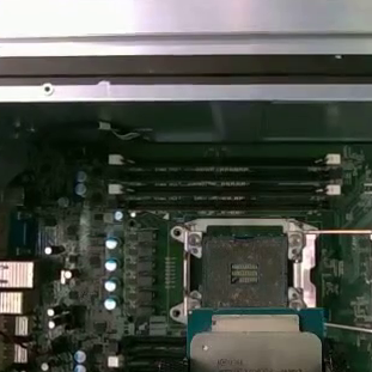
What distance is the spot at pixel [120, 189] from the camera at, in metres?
0.324m
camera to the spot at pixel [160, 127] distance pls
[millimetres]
310mm
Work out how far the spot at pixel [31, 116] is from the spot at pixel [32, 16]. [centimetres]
14.1cm
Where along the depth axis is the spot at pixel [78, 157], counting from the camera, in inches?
13.7in
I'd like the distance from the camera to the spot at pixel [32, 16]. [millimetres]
373mm
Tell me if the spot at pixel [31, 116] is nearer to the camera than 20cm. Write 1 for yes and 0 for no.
0
